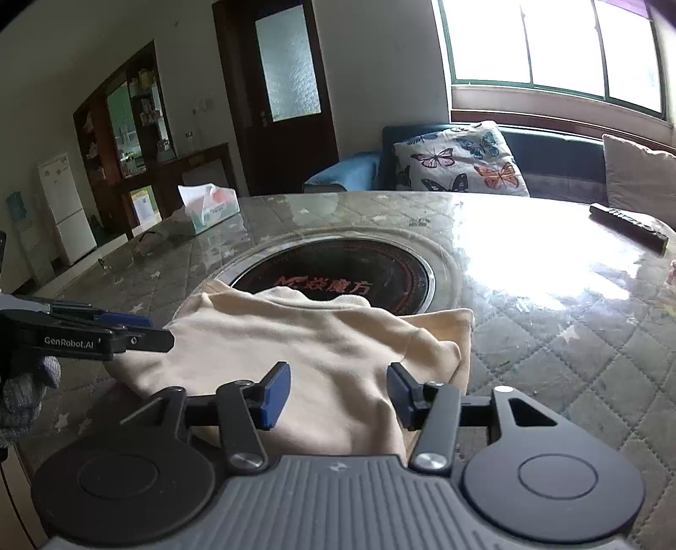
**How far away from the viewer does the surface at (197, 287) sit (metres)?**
Approximately 0.375 metres

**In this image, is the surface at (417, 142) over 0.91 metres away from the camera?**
Yes

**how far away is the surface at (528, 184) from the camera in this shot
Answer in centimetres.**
Approximately 145.2 centimetres

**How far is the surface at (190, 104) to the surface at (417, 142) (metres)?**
Approximately 2.007 metres

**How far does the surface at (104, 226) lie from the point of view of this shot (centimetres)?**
Approximately 364.2 centimetres

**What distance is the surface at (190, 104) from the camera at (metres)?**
Approximately 2.149 metres

